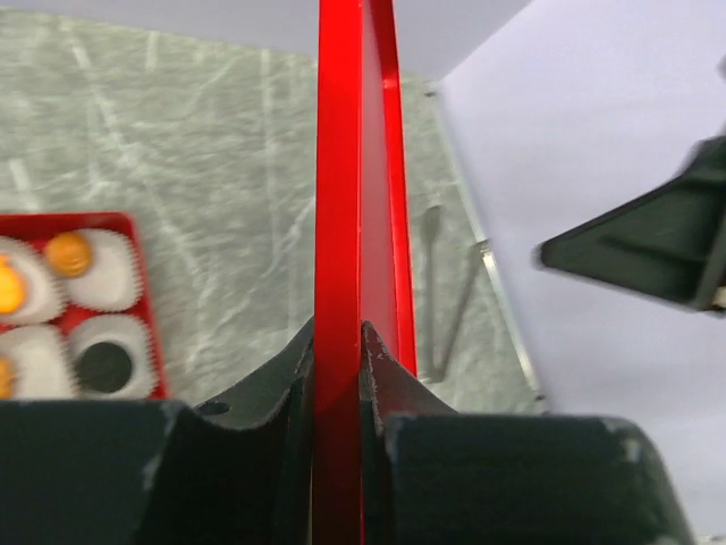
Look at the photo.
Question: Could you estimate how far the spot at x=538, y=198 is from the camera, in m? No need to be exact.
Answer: 0.77 metres

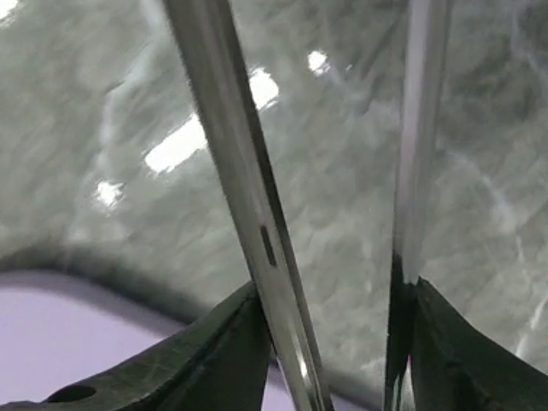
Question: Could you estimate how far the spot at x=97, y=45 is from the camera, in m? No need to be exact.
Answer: 0.15 metres

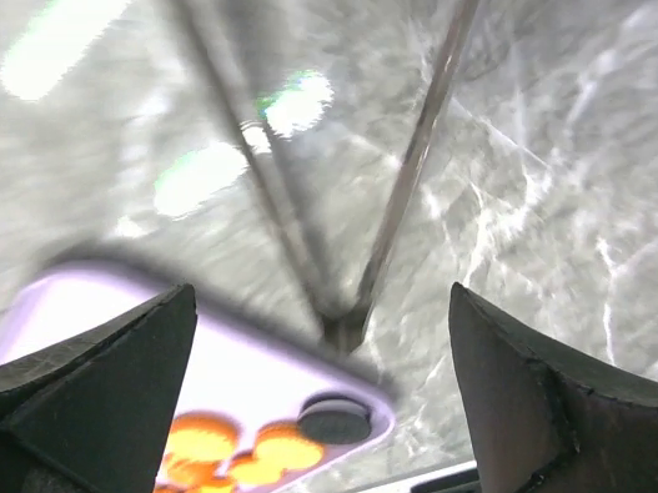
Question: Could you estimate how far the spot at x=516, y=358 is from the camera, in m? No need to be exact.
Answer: 0.09 metres

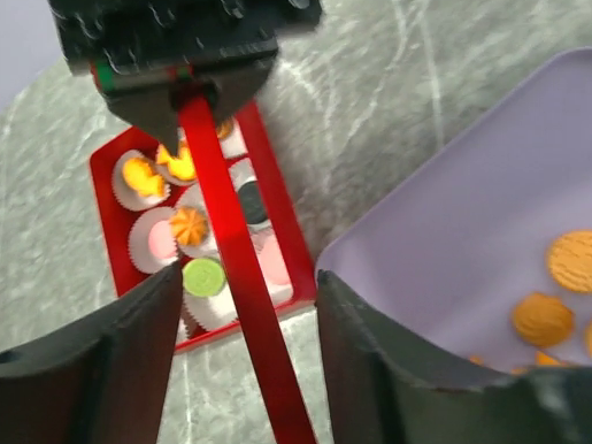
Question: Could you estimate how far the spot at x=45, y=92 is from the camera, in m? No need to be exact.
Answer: 0.66 metres

